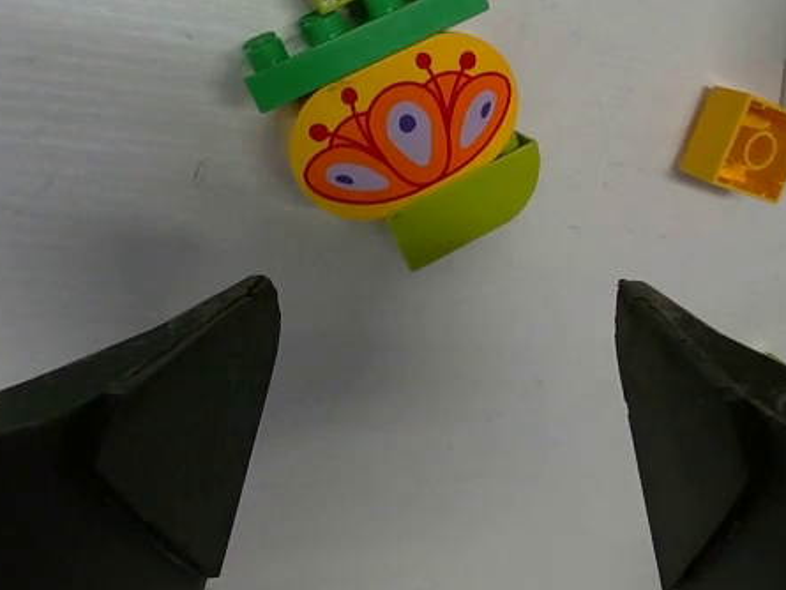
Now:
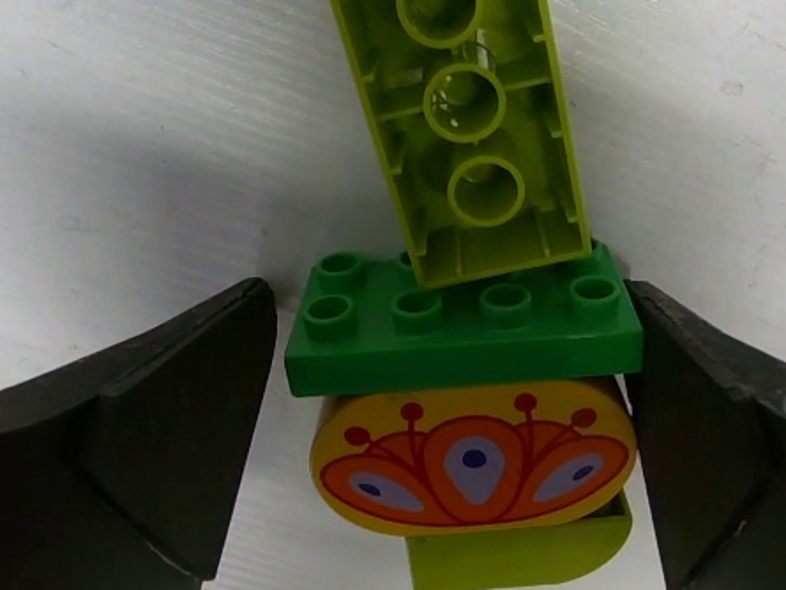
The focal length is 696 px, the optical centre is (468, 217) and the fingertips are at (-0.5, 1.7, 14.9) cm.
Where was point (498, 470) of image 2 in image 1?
[428, 128]
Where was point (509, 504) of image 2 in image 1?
[446, 157]
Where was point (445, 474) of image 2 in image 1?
[393, 145]
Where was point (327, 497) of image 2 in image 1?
[316, 198]
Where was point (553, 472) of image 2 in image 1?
[466, 116]
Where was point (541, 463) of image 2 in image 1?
[454, 111]
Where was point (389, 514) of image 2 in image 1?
[366, 198]
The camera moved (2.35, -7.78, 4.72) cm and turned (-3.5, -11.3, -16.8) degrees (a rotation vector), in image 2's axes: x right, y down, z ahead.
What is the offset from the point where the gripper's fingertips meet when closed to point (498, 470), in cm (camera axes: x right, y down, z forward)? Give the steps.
Same point in image 1: (428, 128)
Lens distortion: small
With the camera's turn undone = (428, 128) rotated by (3.5, 11.3, 16.8) degrees = (599, 96)
Shift in y = 96 - 470 = -374 px
Pixels from centre = 96 - 217 = -121 px
Depth = (focal length × move down - pixels from centre × move ahead) / shift = (696 × (-7.78) - (-121) × 4.72) / (-374) = (-5414.88 - (-571.12)) / (-374) = -4843.76 / (-374) = 13.0 cm
Right of the camera = (x - centre x) × depth / focal length = (498 - 468) × 13.0 / 696 = 0.6 cm
Down from the camera = (y - centre y) × depth / focal length = (470 - 217) × 13.0 / 696 = 4.7 cm
Offset = (right, down, depth) - fingertips = (0.6, 4.7, 13.0) - (-0.5, 1.7, 14.9) = (1.1, 3.0, -1.9) cm
Would the fingertips close on that exact spot? maybe
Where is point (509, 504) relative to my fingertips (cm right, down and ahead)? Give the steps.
Same point in image 1: (446, 157)
Lens distortion: small
With the camera's turn undone = (446, 157) rotated by (3.5, 11.3, 16.8) degrees = (608, 130)
Shift in y = 130 - 504 = -374 px
Pixels from centre = 130 - 217 = -87 px
Depth = (focal length × move down - pixels from centre × move ahead) / shift = (696 × (-7.78) - (-87) × 4.72) / (-374) = (-5414.88 - (-410.64)) / (-374) = -5004.24 / (-374) = 13.4 cm
Right of the camera = (x - centre x) × depth / focal length = (509 - 468) × 13.4 / 696 = 0.8 cm
Down from the camera = (y - centre y) × depth / focal length = (504 - 217) × 13.4 / 696 = 5.5 cm
Offset = (right, down, depth) - fingertips = (0.8, 5.5, 13.4) - (-0.5, 1.7, 14.9) = (1.3, 3.8, -1.5) cm
Would the fingertips close on that exact spot? maybe
